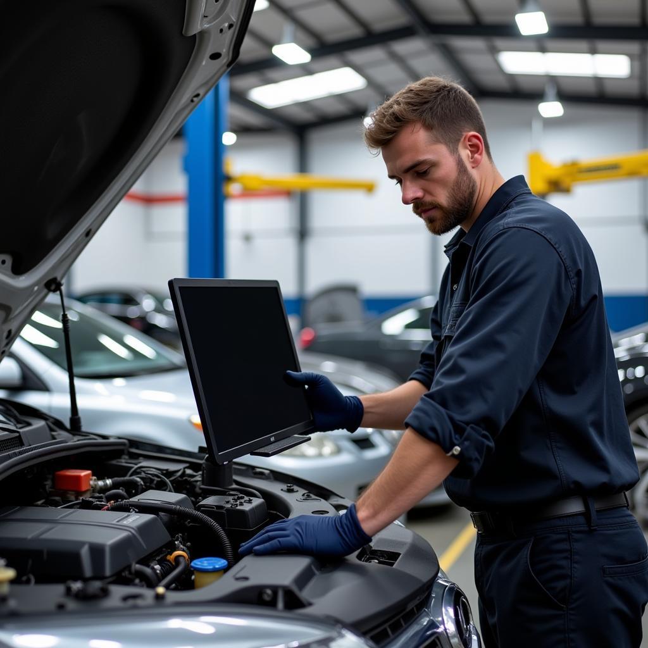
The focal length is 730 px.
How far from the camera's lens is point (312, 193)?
1712 centimetres

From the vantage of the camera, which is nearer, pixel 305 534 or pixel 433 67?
pixel 305 534

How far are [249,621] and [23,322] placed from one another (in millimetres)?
1247

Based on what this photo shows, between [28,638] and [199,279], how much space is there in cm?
81

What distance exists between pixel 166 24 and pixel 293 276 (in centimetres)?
1577

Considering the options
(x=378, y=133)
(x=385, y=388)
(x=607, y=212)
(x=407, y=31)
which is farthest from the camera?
(x=607, y=212)

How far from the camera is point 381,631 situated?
1301mm

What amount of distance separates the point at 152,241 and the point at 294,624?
1887 cm

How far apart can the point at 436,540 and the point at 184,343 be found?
286 cm

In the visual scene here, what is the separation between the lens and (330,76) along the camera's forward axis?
44.9ft

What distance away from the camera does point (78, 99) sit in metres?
1.58

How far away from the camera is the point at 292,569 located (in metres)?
1.34

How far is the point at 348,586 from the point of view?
135 centimetres

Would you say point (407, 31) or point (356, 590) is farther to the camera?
point (407, 31)

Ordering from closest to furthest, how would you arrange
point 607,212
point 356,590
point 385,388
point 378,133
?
point 356,590
point 378,133
point 385,388
point 607,212

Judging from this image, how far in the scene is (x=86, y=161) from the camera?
1788 mm

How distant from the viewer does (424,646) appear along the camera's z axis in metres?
1.39

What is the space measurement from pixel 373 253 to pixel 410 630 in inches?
600

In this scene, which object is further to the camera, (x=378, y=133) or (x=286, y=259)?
(x=286, y=259)

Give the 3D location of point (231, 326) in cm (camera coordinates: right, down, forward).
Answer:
(-21, 1, 167)

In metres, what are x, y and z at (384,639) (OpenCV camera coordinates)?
(0.11, 0.56, 1.30)

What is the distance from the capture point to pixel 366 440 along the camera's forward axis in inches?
149

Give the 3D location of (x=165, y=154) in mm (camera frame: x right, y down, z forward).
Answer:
(-4102, -4381, 18891)
